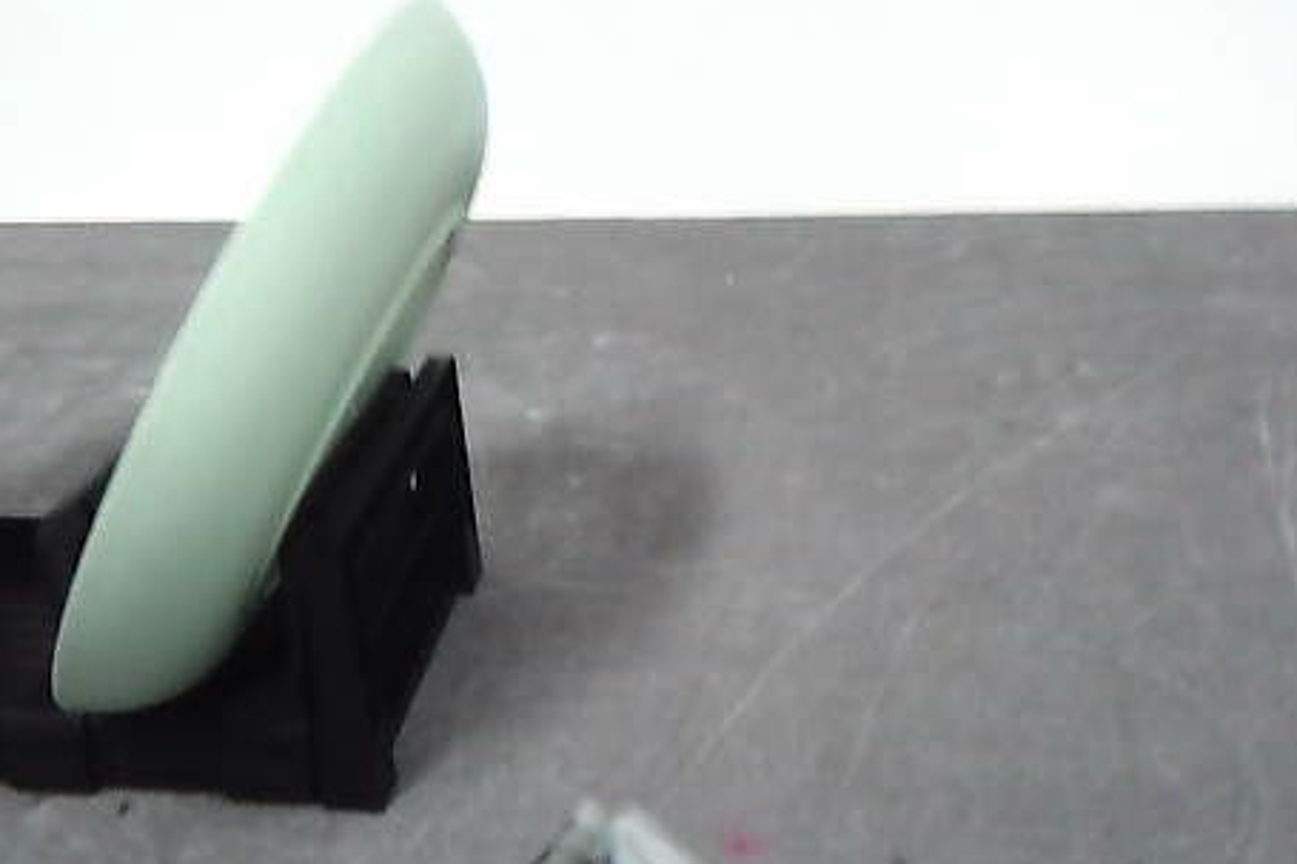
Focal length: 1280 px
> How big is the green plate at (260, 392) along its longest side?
Maybe 17.6 centimeters.
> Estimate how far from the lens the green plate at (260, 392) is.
The camera is 24.4 centimeters from the green plate at (260, 392).
